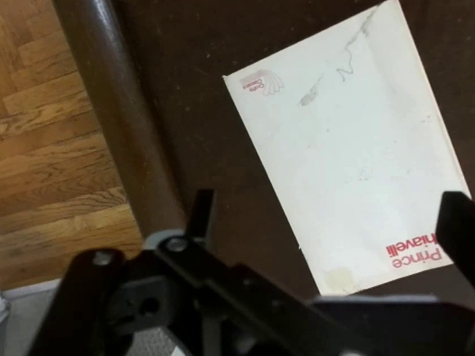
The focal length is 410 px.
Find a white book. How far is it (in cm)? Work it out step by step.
Location: (333, 99)
Edge pixels: (309, 37), (416, 273)
Apparent span = √((416 − 309)² + (273 − 37)²) = 259 px
True span ≈ 19.1 cm
Distance = focal length × true span ÷ apparent span = 410 × 19.1 ÷ 259 = 30.2 cm
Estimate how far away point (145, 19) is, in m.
0.298
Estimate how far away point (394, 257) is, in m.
0.310
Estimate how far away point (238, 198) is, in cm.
32.2
